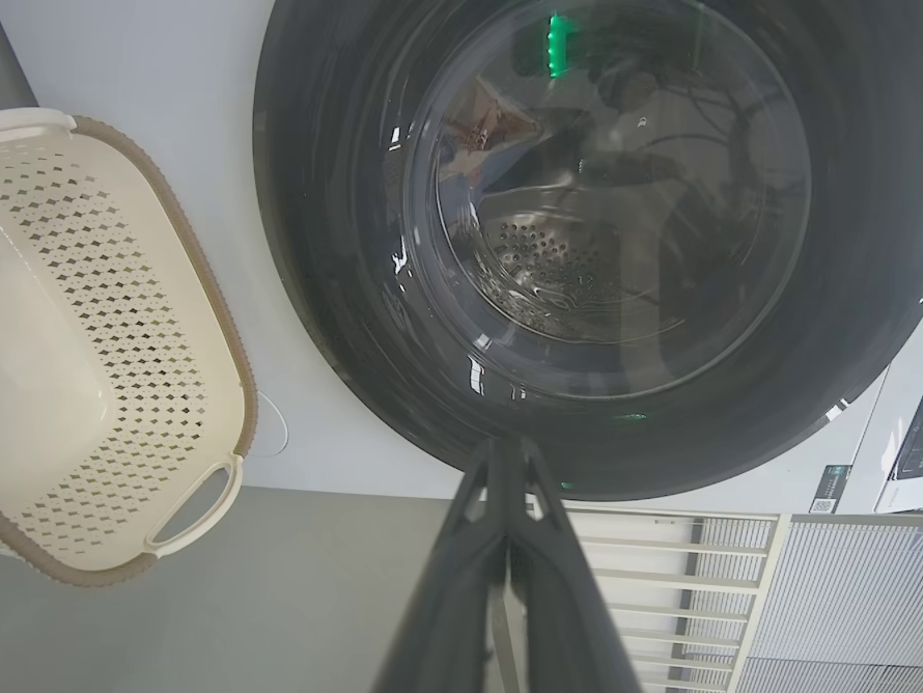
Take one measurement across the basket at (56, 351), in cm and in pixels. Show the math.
Real span ~ 27.2 cm
Endpoints: (56, 111), (56, 578)
Apparent span = 578 - 111 = 467 px
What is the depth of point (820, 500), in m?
0.460
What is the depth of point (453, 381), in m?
0.406
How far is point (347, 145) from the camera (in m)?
0.322
